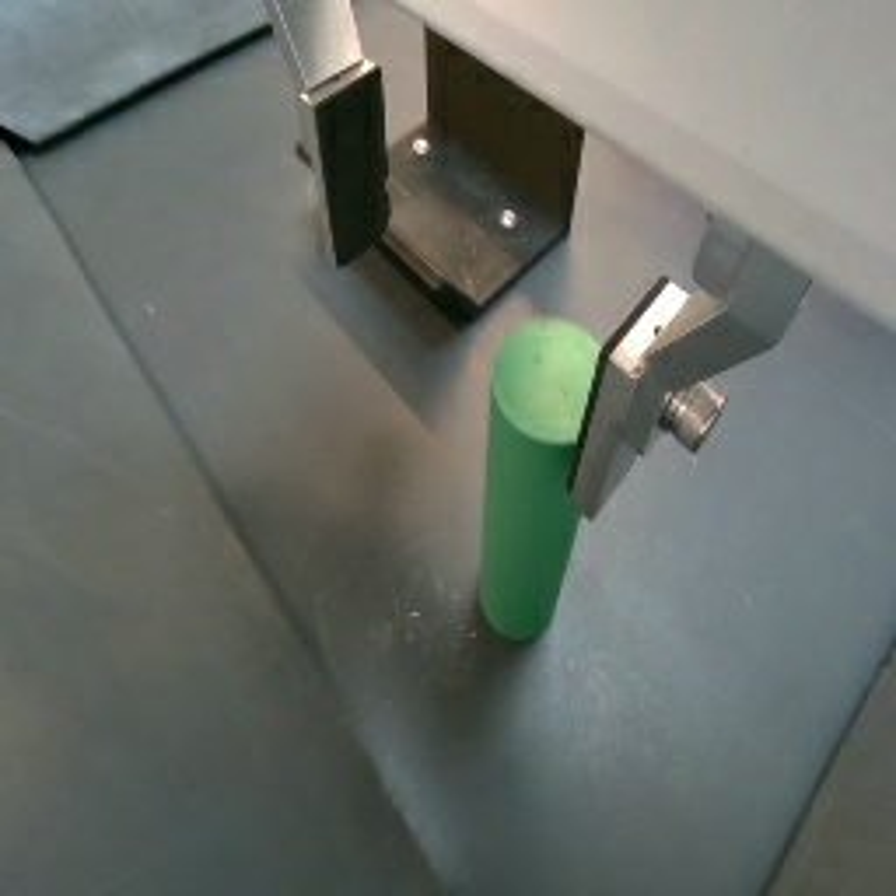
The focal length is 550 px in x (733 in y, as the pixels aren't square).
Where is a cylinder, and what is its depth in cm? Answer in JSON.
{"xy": [544, 376], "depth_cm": 14.3}
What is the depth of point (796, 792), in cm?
18.9
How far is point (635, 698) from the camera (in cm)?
20.5
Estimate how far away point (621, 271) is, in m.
0.31
